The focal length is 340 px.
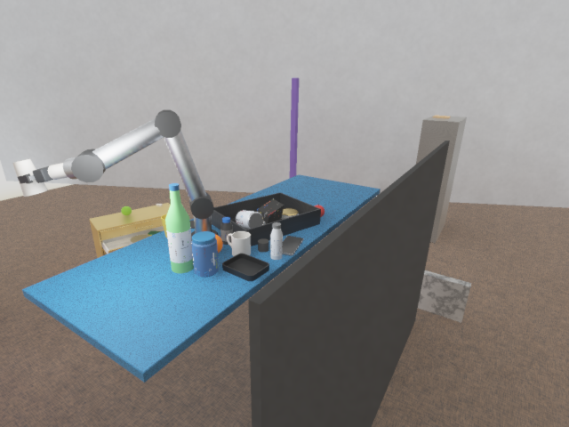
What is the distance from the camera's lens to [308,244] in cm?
136.5

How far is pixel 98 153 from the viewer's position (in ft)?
3.420

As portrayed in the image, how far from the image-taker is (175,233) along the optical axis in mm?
1088

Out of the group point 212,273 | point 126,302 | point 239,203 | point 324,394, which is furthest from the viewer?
point 239,203

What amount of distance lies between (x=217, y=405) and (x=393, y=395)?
0.890 metres

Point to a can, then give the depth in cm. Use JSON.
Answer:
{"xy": [249, 219], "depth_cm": 134.5}

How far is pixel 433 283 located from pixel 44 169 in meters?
2.225

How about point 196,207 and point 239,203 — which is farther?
point 239,203

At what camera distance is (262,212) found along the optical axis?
1455 millimetres

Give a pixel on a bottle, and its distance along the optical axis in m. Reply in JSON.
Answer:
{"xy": [276, 242], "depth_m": 1.213}

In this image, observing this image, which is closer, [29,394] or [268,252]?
[268,252]

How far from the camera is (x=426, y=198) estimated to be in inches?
60.51

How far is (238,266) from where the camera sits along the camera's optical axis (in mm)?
1185

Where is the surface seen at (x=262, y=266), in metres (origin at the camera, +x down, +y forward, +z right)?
(0.186, 1.188, -0.077)

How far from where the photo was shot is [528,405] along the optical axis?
168.7cm

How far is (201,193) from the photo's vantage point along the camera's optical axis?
1.266m

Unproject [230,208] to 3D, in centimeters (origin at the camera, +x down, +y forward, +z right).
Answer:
(-2.3, 157.6, -25.1)

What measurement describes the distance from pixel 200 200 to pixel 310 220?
0.505m

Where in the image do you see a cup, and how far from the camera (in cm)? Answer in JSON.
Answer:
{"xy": [26, 170], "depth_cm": 107.3}

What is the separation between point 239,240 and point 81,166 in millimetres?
547
